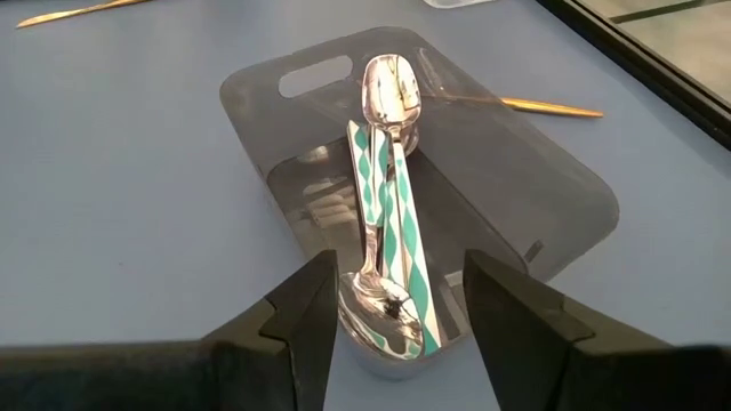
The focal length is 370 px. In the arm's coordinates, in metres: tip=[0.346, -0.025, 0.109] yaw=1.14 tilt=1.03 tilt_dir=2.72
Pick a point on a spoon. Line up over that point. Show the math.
Spoon: pixel (392, 101)
Where the gripper would land: (392, 327)
Error right in the image ≈ 0.007 m
Error up in the image ≈ 0.155 m
Image right, in the arm's axes = (cos(yaw), sin(yaw)) = (cos(1.14), sin(1.14)) = (0.418, 0.909)
Image up, in the arm's axes = (-sin(yaw), cos(yaw)) = (-0.909, 0.418)
Move = error right * image right + error up * image up = 0.007 * (0.418, 0.909) + 0.155 * (-0.909, 0.418) = (-0.138, 0.071) m
New position = tip + move = (0.346, -0.025) + (-0.138, 0.071) = (0.208, 0.046) m
Length of the move = sqrt((-0.138)^2 + 0.071^2) = 0.155 m
Already lined up (within 0.02 m)? 0.155 >= 0.02, so no
